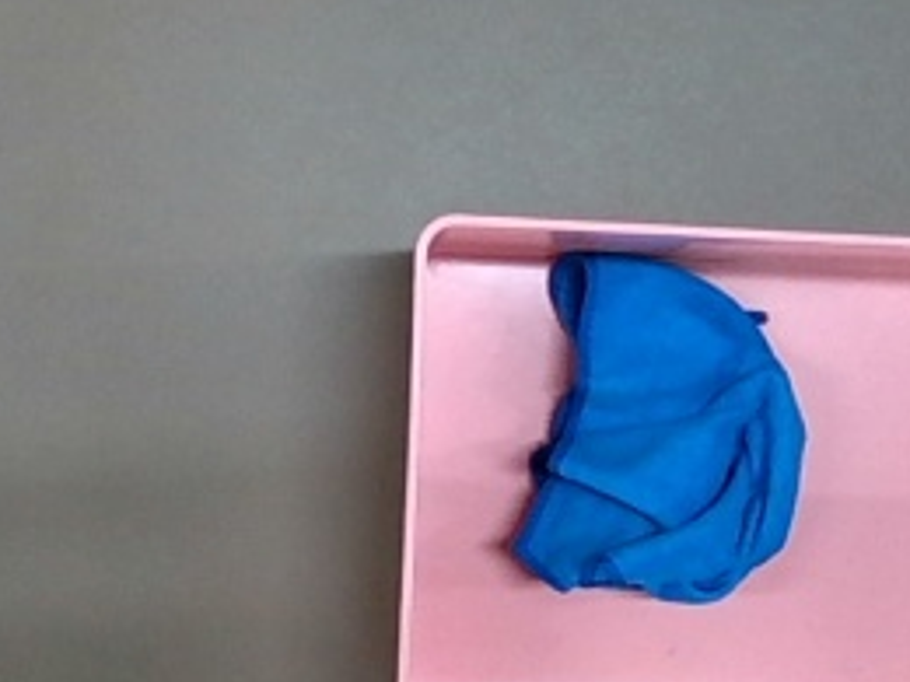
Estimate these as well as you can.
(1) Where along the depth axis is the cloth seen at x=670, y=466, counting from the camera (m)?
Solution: It's 0.57 meters away.
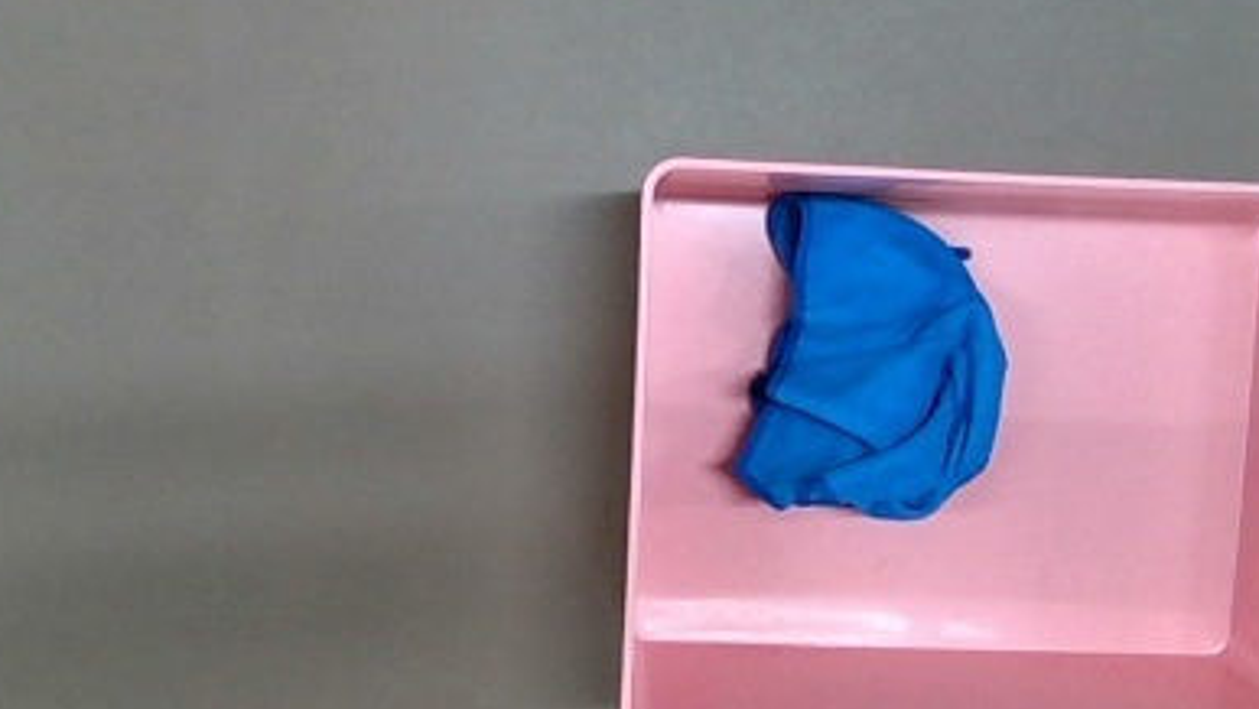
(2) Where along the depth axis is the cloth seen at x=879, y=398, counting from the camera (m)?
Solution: It's 0.57 meters away.
